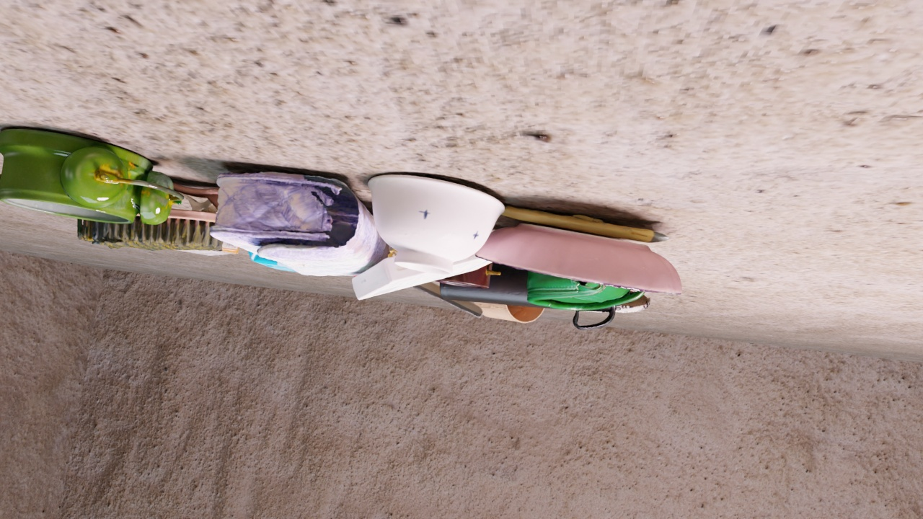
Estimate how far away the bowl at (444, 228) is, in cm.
55.9
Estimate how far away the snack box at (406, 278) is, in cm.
69.4
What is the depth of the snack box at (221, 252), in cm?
116.8
